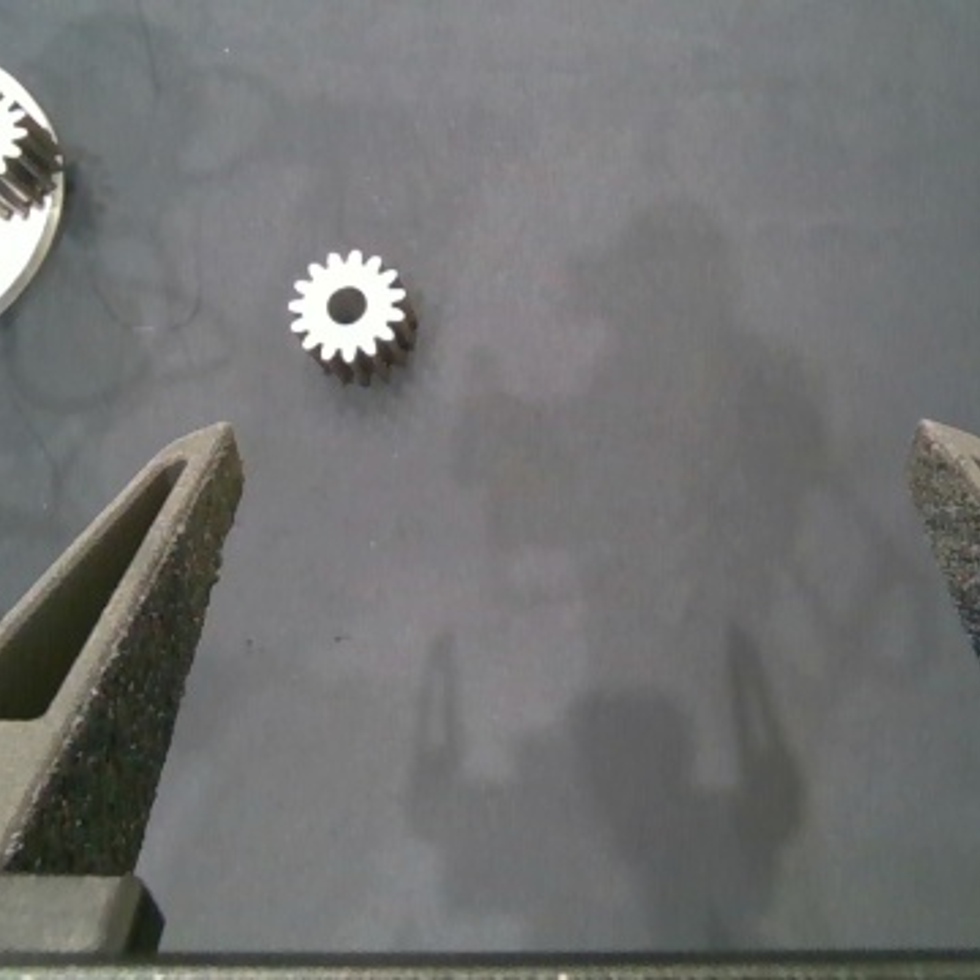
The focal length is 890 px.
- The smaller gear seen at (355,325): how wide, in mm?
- Something like 45 mm.
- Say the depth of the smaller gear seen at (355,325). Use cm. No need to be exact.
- Its depth is about 31 cm.
